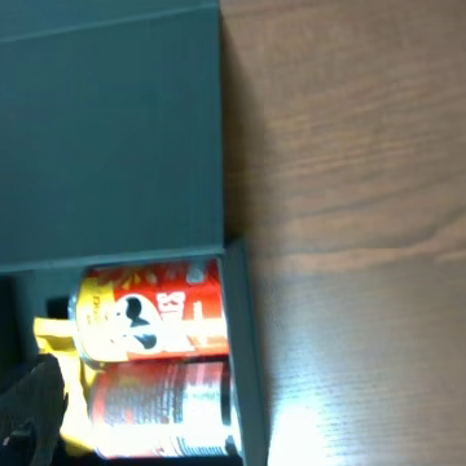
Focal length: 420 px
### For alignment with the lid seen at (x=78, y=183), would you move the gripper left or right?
For the lid seen at (x=78, y=183), it's left.

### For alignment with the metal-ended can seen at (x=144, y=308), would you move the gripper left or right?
For the metal-ended can seen at (x=144, y=308), it's left.

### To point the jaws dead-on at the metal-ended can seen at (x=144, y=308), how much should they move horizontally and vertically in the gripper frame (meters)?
You'd move 0.073 m left and 0.081 m down.

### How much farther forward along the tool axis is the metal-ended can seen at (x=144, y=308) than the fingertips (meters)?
Close to 0.144 m.

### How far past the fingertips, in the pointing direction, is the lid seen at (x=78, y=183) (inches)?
I'd say 7.1 in.

